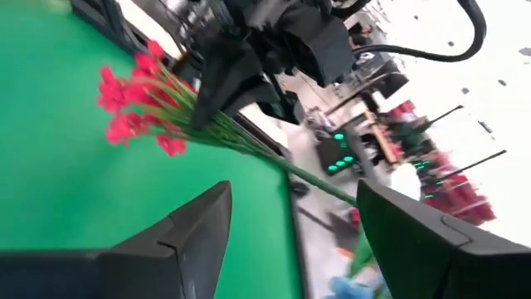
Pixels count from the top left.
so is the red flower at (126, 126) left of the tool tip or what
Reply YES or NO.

YES.

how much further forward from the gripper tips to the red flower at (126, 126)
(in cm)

15.2 centimeters.

